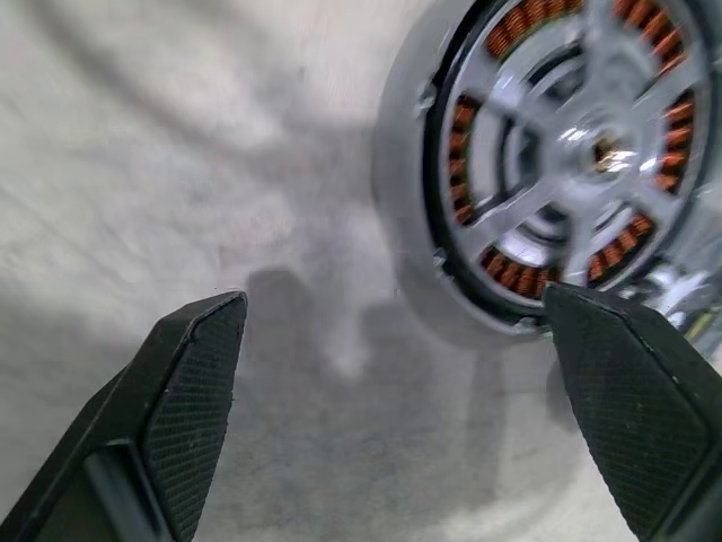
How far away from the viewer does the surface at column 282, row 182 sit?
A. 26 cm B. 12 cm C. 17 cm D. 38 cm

B

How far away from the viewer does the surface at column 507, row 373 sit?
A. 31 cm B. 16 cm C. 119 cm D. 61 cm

B

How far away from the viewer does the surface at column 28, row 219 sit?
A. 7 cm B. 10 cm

B

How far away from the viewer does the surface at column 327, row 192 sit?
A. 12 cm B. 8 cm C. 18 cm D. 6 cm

A

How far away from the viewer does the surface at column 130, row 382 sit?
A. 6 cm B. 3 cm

A

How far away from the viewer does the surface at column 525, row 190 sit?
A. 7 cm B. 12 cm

B

